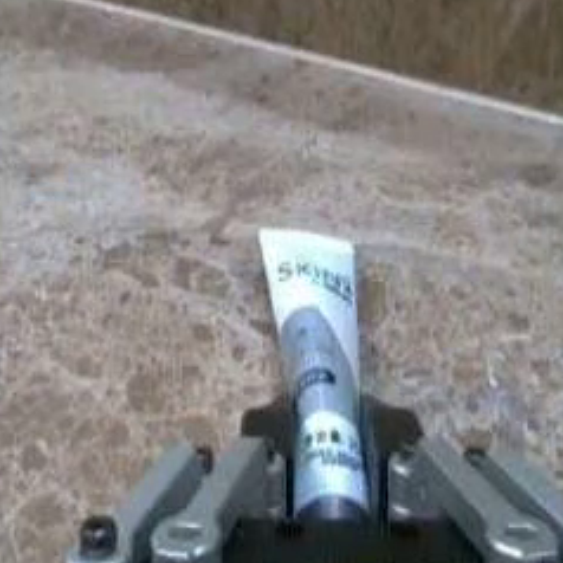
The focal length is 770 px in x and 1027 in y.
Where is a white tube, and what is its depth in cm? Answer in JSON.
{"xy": [311, 268], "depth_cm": 25.2}
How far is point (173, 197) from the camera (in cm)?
30.9
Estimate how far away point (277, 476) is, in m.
0.167
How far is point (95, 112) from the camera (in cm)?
35.6
